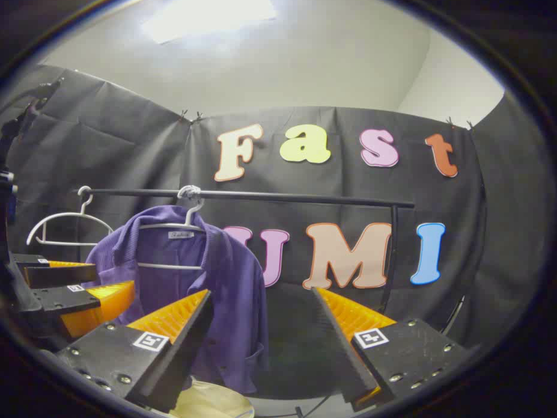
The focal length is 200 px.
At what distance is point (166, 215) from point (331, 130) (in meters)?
0.86

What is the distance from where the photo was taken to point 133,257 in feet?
0.74

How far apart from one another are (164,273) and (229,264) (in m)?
0.15

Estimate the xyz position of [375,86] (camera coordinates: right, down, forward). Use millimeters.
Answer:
(935, -1270, 1247)

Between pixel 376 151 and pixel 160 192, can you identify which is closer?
pixel 160 192

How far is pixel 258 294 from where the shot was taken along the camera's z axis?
1.560 ft

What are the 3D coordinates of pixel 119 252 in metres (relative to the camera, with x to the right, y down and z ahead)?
(-0.235, 0.074, 0.206)

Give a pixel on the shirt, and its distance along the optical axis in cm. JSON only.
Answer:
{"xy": [229, 279], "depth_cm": 41.3}

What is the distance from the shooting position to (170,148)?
94.7 centimetres

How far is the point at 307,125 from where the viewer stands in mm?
912

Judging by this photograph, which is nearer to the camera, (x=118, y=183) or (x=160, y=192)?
(x=160, y=192)

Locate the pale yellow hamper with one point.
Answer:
(210, 406)

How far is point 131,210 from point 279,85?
1.55 m

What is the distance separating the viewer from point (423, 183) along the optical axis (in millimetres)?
704

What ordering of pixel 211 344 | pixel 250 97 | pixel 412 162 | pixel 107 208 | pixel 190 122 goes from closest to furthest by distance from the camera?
1. pixel 211 344
2. pixel 107 208
3. pixel 412 162
4. pixel 190 122
5. pixel 250 97

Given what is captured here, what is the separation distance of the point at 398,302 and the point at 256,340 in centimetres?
62.4

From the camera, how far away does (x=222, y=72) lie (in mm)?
1248

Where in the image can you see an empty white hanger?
(63, 225)

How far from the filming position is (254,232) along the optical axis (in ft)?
2.75

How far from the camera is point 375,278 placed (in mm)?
690
